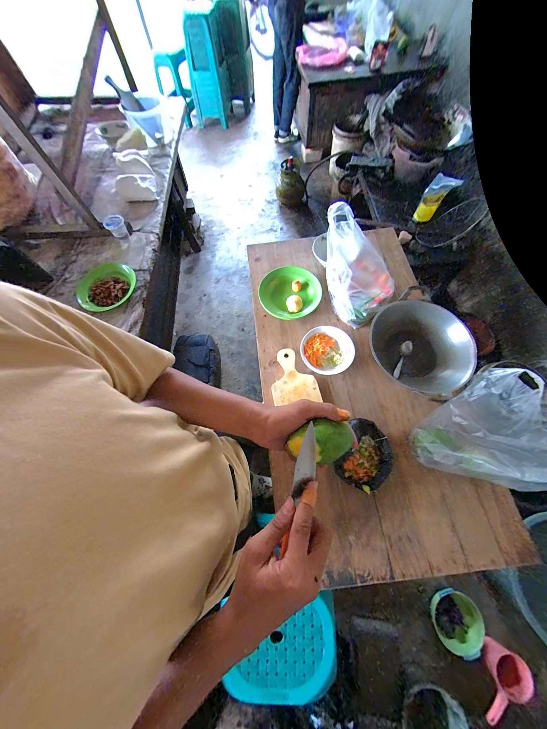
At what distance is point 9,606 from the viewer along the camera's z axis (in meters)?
0.11

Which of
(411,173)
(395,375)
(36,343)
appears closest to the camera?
(36,343)

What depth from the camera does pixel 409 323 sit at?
71.9 cm

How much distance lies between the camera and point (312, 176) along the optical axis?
2236 millimetres

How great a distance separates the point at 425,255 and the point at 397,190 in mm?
489

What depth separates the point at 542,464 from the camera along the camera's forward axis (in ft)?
1.40

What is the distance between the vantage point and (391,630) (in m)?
1.06

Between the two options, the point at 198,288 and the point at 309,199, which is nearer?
the point at 198,288

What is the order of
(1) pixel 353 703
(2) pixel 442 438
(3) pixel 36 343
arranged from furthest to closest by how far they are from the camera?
(1) pixel 353 703, (2) pixel 442 438, (3) pixel 36 343

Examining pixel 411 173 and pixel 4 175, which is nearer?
pixel 4 175

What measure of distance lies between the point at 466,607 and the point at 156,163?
262.6 cm

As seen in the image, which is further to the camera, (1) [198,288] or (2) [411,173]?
(1) [198,288]

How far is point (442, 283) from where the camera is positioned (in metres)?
1.43

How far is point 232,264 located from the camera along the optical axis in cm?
196.7

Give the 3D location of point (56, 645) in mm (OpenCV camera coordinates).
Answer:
(-113, 146, 120)

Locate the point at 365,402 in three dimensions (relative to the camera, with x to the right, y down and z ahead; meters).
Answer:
(0.277, 0.114, 0.702)

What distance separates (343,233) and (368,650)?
5.447 ft

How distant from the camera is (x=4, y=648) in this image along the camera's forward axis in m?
0.10

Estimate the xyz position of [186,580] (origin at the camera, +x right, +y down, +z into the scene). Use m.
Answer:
(-0.084, 0.209, 0.224)

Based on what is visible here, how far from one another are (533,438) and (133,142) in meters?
1.92

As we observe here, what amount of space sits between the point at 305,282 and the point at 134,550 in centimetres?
81.5

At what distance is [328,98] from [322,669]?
10.060 feet

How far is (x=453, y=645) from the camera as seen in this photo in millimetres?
1025
